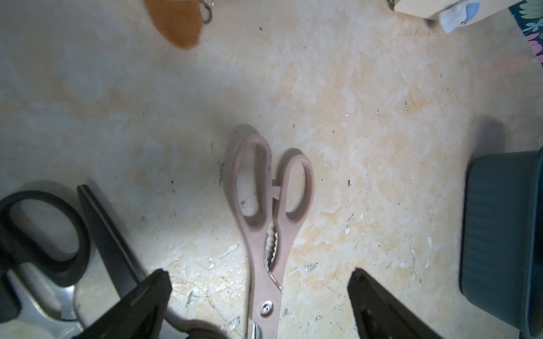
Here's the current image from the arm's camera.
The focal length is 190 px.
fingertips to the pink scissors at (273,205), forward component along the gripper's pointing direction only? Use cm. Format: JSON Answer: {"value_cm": 6.3}
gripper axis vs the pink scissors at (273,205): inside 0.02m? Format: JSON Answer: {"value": true}
